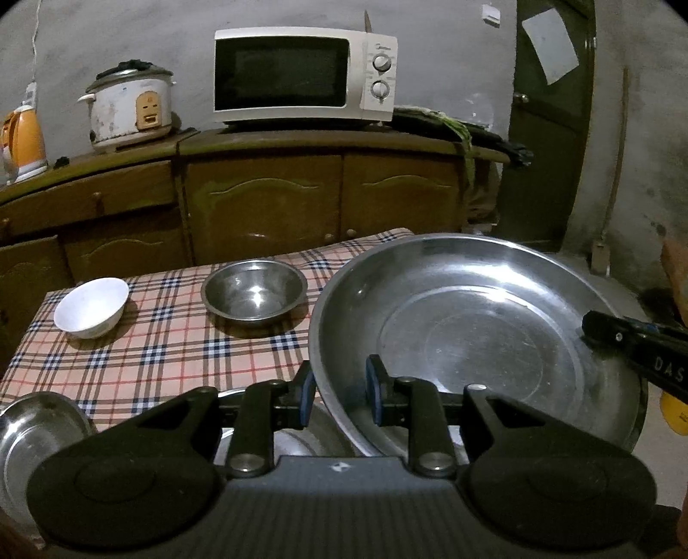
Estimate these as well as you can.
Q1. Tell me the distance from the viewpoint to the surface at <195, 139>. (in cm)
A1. 63.7 cm

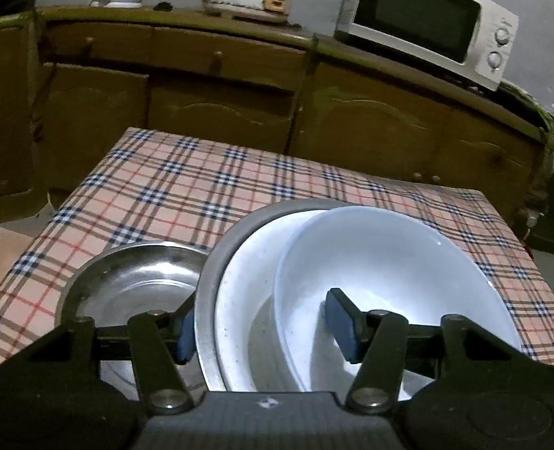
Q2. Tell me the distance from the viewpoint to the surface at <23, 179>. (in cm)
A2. 88.5 cm

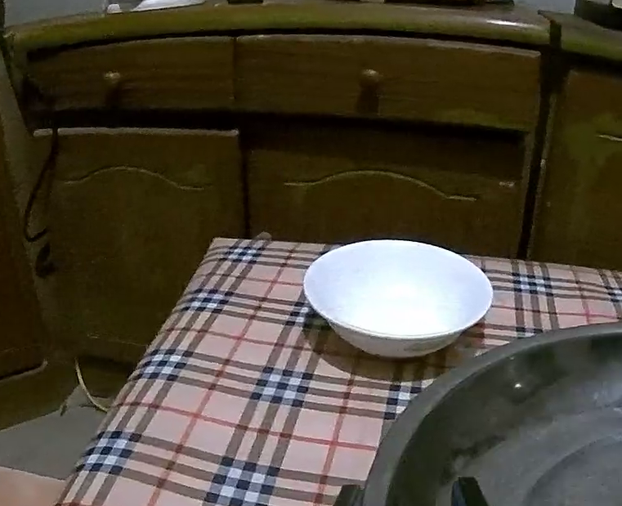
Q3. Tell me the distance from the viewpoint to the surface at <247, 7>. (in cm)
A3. 74.6 cm

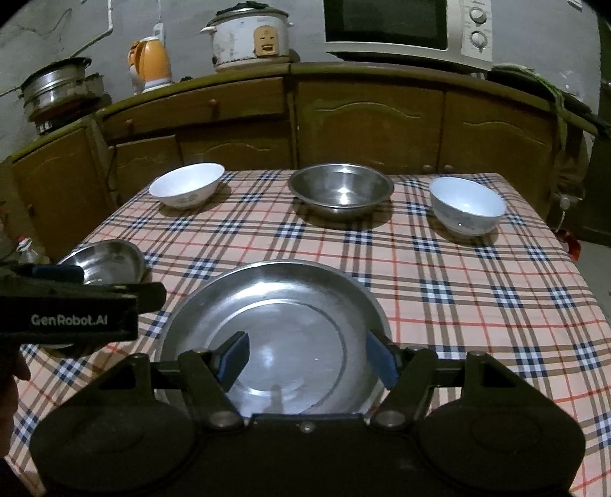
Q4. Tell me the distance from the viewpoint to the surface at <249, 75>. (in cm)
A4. 61.7 cm

